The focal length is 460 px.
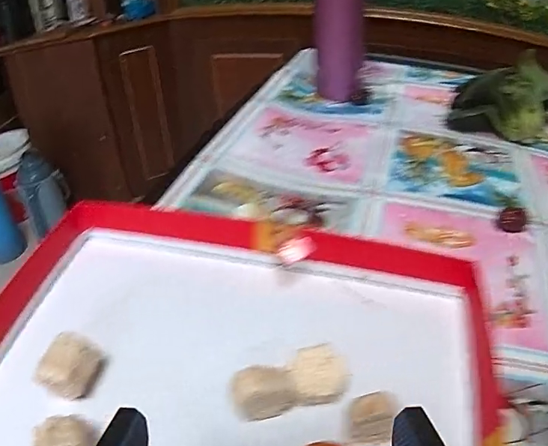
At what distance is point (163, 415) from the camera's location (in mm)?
194

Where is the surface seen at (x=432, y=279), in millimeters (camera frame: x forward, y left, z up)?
(261, -94, -31)

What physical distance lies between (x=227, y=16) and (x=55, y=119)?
2.265ft

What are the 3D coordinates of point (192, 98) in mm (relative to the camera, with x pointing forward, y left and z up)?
(1494, 270, 422)

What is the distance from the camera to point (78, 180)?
1607mm

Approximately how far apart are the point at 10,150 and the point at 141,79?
1.974 ft

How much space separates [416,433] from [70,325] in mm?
208

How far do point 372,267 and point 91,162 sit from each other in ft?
4.851

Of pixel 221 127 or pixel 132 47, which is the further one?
pixel 132 47

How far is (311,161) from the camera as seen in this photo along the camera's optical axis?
410mm

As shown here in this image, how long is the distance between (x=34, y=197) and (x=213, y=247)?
1.399m

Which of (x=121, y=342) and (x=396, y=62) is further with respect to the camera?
(x=396, y=62)

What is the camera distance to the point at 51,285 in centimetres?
26.2

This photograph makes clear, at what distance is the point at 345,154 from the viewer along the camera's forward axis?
1.384 ft

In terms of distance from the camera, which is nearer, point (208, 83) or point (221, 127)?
point (221, 127)

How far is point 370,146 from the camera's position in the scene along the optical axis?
0.434 m

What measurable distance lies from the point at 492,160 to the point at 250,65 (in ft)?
3.557

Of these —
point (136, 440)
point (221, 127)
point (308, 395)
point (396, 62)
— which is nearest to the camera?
point (136, 440)

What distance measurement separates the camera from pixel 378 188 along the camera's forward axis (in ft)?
1.220

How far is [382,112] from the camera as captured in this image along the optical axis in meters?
0.506

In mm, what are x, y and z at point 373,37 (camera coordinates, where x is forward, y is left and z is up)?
(1230, -280, 538)

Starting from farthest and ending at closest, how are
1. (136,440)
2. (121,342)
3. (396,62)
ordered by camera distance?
(396,62) → (121,342) → (136,440)

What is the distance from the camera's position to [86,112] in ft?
4.672
